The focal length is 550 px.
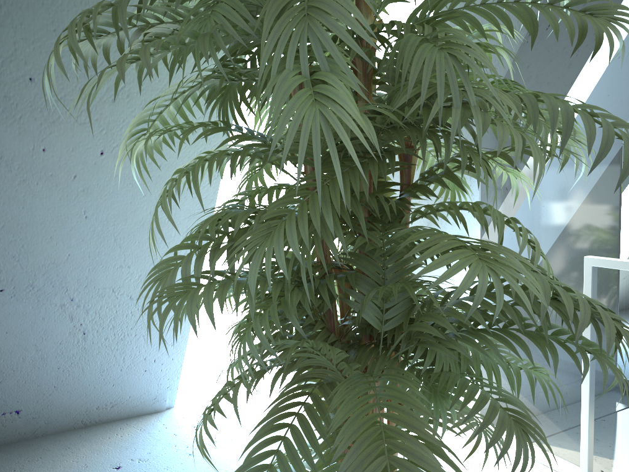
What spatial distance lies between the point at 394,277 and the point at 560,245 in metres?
1.31

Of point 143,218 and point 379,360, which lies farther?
point 143,218

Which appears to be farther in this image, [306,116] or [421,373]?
[421,373]

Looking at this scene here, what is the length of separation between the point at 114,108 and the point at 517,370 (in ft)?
4.31

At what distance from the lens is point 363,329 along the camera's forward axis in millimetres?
1029

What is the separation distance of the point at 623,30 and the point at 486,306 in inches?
55.8

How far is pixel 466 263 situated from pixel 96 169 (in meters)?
1.42

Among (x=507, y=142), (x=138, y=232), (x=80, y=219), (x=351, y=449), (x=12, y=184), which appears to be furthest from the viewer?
(x=507, y=142)

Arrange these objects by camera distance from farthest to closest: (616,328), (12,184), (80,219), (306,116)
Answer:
1. (80,219)
2. (12,184)
3. (616,328)
4. (306,116)

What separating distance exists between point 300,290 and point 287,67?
0.39 metres

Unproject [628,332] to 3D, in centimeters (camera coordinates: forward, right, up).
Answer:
(77, 44, -14)

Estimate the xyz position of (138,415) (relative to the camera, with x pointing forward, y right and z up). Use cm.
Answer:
(272, -87, -89)

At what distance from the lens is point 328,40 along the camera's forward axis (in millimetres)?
667

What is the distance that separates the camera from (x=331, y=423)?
77 cm

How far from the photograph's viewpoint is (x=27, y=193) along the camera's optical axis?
1.70 m

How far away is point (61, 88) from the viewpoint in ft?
5.01

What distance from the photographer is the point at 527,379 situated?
7.24 ft

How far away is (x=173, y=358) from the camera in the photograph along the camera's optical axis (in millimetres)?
2544

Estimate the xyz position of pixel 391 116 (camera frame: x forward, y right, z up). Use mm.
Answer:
(657, 93, 143)

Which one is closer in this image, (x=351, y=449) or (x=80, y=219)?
(x=351, y=449)

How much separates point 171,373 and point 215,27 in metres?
2.14

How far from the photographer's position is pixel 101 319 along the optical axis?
2186 mm

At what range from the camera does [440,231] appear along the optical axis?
0.81 m
